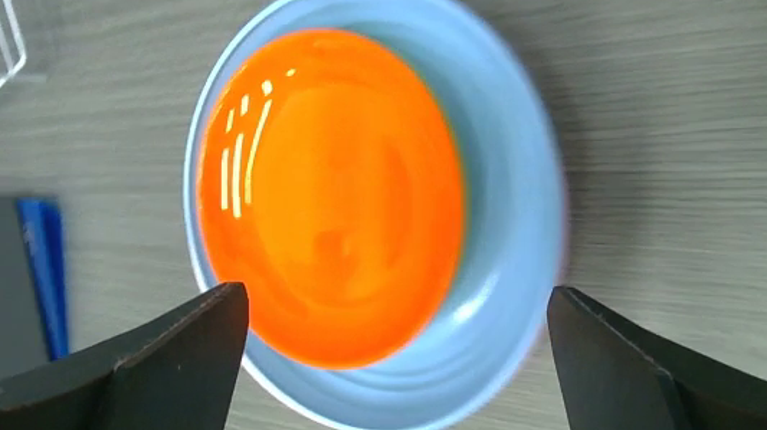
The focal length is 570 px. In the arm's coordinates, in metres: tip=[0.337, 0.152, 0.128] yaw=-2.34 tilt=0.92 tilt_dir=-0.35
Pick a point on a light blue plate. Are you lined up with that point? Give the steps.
Light blue plate: pixel (452, 368)
Where the gripper would land if lowered vertically: (505, 264)
Gap right in the image ≈ -0.024 m
Gap up in the image ≈ -0.048 m
Image right, in the arm's axes = (cos(yaw), sin(yaw)) = (cos(-2.34), sin(-2.34)) = (-0.696, -0.718)
Image up, in the arm's axes = (-sin(yaw), cos(yaw)) = (0.718, -0.696)
Move = gap right × image right + gap up × image up = -0.024 × (-0.696, -0.718) + (-0.048) × (0.718, -0.696) = (-0.018, 0.051) m
New position = tip + move = (0.337, 0.152) + (-0.018, 0.051) = (0.319, 0.203) m
Distance to move = √((-0.018)² + 0.051²) = 0.054 m
Lined up (within 0.02 m)? 0.054 ≥ 0.02, so no
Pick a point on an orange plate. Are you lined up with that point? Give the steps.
Orange plate: pixel (331, 181)
Where the gripper would land if lowered vertically: (505, 264)
Gap right in the image ≈ -0.081 m
Gap up in the image ≈ 0.034 m
Image right, in the arm's axes = (cos(yaw), sin(yaw)) = (cos(-2.34), sin(-2.34)) = (-0.696, -0.718)
Image up, in the arm's axes = (-sin(yaw), cos(yaw)) = (0.718, -0.696)
Move = gap right × image right + gap up × image up = -0.081 × (-0.696, -0.718) + 0.034 × (0.718, -0.696) = (0.081, 0.034) m
New position = tip + move = (0.337, 0.152) + (0.081, 0.034) = (0.418, 0.186) m
Distance to move = √(0.081² + 0.034²) = 0.088 m
Lined up (within 0.02 m)? 0.088 ≥ 0.02, so no
